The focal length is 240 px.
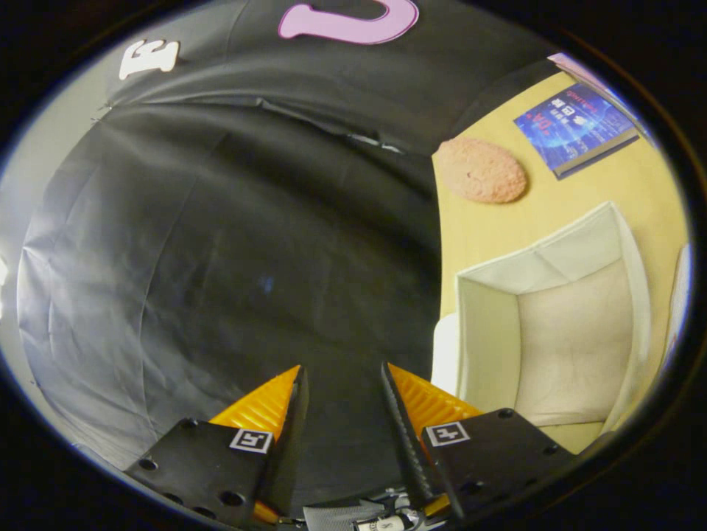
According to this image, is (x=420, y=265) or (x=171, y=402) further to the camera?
(x=420, y=265)

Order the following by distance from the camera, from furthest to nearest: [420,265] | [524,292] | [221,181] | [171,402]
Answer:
[420,265]
[221,181]
[171,402]
[524,292]

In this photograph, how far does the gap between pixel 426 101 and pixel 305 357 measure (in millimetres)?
868

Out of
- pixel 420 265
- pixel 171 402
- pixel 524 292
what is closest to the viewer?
pixel 524 292

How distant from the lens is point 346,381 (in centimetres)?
50.3

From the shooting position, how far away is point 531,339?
27.5cm

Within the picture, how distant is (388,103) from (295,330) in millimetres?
770

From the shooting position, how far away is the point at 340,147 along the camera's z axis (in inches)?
25.55

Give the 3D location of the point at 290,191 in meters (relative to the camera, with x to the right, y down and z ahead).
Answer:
(-0.158, -0.218, 0.576)

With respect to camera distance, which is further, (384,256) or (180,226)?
(384,256)

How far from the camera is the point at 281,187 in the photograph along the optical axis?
570 mm

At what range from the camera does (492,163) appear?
0.339 m

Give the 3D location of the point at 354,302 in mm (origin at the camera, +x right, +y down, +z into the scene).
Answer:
(3, 99, 564)

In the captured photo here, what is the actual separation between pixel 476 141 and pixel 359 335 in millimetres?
549

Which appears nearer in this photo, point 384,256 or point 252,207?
point 252,207

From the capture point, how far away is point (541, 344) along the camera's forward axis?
0.843 feet

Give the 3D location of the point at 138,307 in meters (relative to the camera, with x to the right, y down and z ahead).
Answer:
(-0.481, 0.102, 0.372)

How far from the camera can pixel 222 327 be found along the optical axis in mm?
442

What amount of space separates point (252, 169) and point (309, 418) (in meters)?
0.721

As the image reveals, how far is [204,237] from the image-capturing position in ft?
1.558

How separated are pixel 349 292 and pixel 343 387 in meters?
0.262

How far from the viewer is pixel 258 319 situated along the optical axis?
0.475 meters

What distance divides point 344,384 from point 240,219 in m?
0.506
